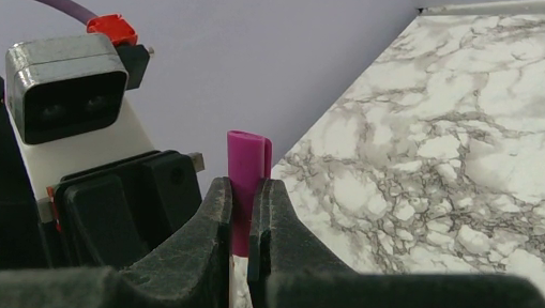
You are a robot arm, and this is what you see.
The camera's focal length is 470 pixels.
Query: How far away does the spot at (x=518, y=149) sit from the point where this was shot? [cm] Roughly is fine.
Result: Somewhere near 49 cm.
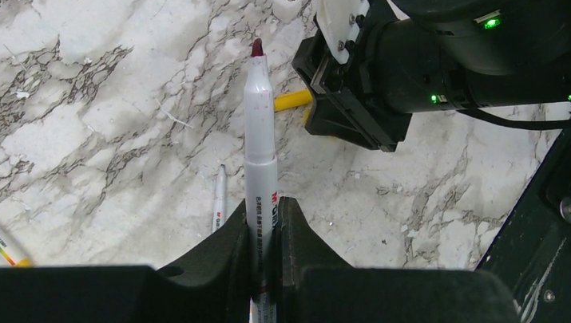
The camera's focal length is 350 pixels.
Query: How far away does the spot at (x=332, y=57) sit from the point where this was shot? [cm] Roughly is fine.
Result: Somewhere near 20 cm.
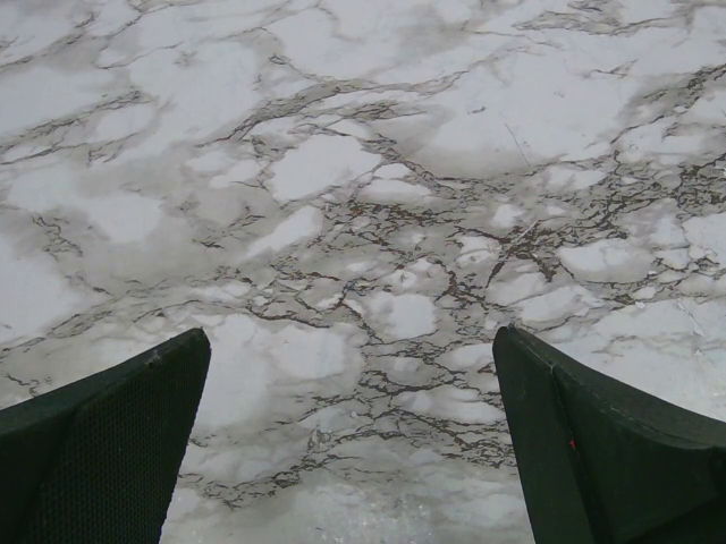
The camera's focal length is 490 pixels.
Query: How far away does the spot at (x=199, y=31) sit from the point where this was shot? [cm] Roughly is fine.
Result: Somewhere near 33 cm.
